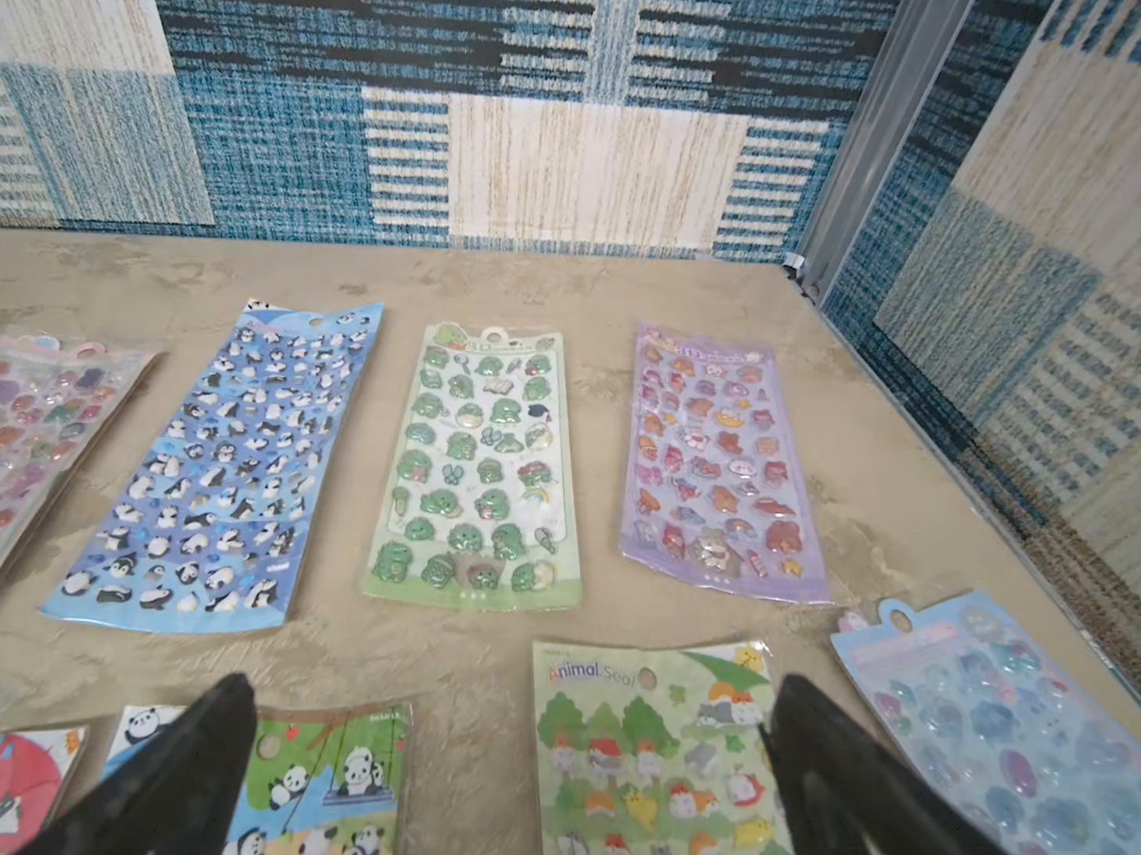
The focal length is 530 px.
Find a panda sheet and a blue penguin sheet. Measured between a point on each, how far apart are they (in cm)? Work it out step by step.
Panda sheet: pixel (327, 796), depth ~ 17.7 cm
Blue penguin sheet: pixel (230, 465), depth ~ 27.5 cm
Offset in the image plane ~ 12.9 cm
Depth offset = 27.5 - 17.7 = 9.8 cm
Straight-line distance = sqrt(offset in the image plane**2 + depth offset**2) = sqrt(12.9**2 + 9.8**2) = 16.2 cm
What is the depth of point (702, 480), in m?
0.291
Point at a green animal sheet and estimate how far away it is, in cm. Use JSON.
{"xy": [649, 764], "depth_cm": 19.2}
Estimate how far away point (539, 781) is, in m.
0.184
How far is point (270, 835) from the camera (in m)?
0.169
